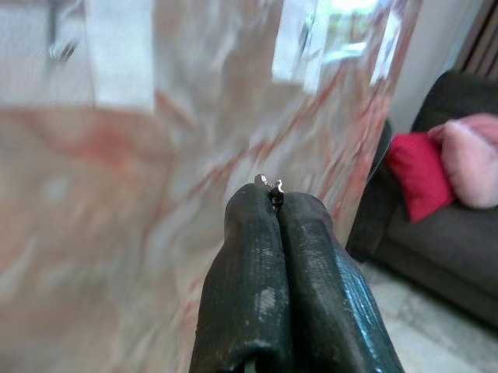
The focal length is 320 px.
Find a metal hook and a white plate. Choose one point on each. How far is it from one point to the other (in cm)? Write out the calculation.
Metal hook: pixel (58, 49), depth ≈ 11.4 cm
White plate: pixel (117, 54), depth ≈ 13.2 cm
Gap across the image ≈ 1.5 cm
Depth gap = 13.2 - 11.4 = 1.8 cm
Straight-line distance = √(gap across the image² + depth gap²) = √(1.5² + 1.8²) = 2.3 cm
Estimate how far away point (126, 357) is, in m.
0.216
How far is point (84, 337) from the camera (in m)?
0.177
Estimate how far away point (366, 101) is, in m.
0.469
